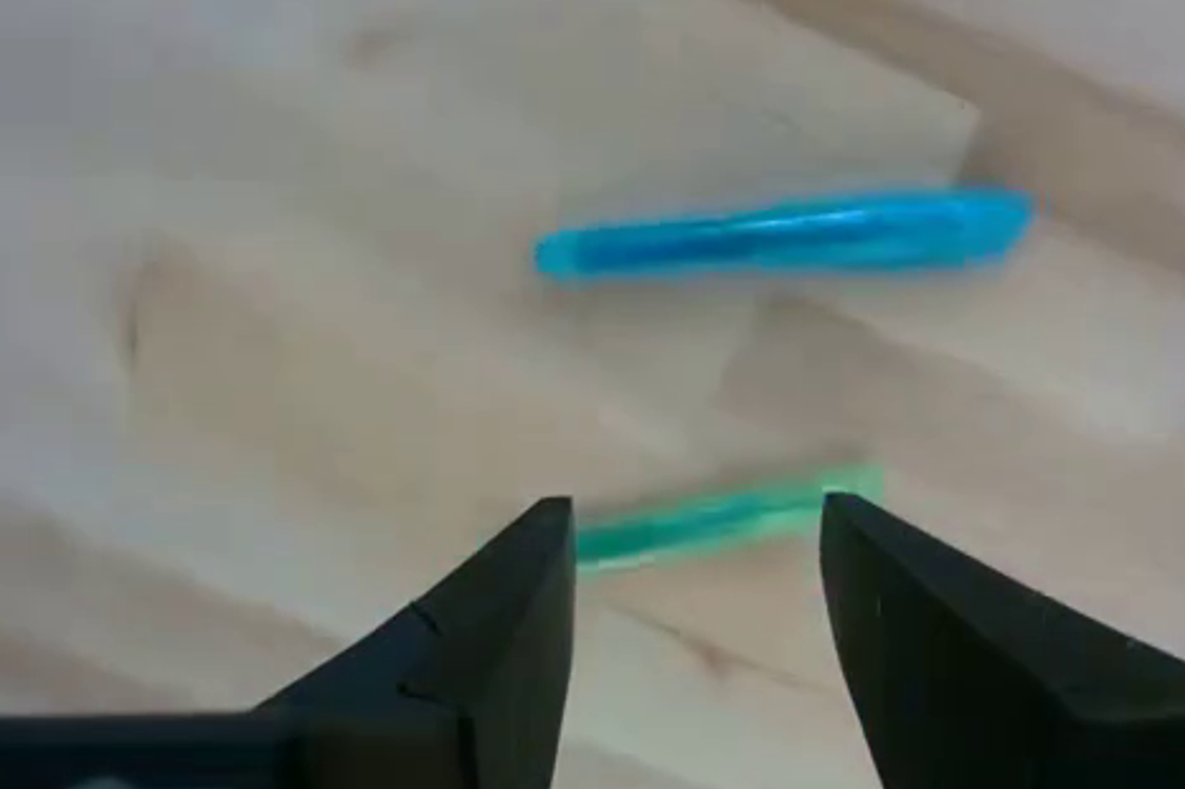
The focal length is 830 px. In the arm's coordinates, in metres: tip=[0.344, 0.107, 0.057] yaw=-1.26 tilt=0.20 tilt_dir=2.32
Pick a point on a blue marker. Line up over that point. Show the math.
Blue marker: at (780, 234)
Spot straight below the gripper: (743, 359)
Error right in the picture ≈ 0.005 m
Error up in the picture ≈ 0.026 m
Picture right, in the arm's axes = (cos(yaw), sin(yaw)) = (cos(-1.26), sin(-1.26)) = (0.306, -0.952)
Picture up, in the arm's axes = (-sin(yaw), cos(yaw)) = (0.952, 0.306)
Move = error right × picture right + error up × picture up = 0.005 × (0.306, -0.952) + 0.026 × (0.952, 0.306) = (0.026, 0.003) m
Goal = tip + move = (0.344, 0.107) + (0.026, 0.003) = (0.370, 0.110) m
Distance to move = √(0.026² + 0.003²) = 0.026 m
Lined up already (within 0.02 m)? 0.026 ≥ 0.02, so no
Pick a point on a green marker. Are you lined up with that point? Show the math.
Green marker: at (721, 523)
Spot straight below the gripper: (743, 359)
Error right in the picture ≈ -0.002 m
Error up in the picture ≈ -0.037 m
Picture right, in the arm's axes = (cos(yaw), sin(yaw)) = (cos(-1.26), sin(-1.26)) = (0.306, -0.952)
Picture up, in the arm's axes = (-sin(yaw), cos(yaw)) = (0.952, 0.306)
Move = error right × picture right + error up × picture up = -0.002 × (0.306, -0.952) + (-0.037) × (0.952, 0.306) = (-0.036, -0.009) m
Goal = tip + move = (0.344, 0.107) + (-0.036, -0.009) = (0.308, 0.098) m
Distance to move = √((-0.036)² + (-0.009)²) = 0.037 m
Lined up (within 0.02 m)? 0.037 ≥ 0.02, so no
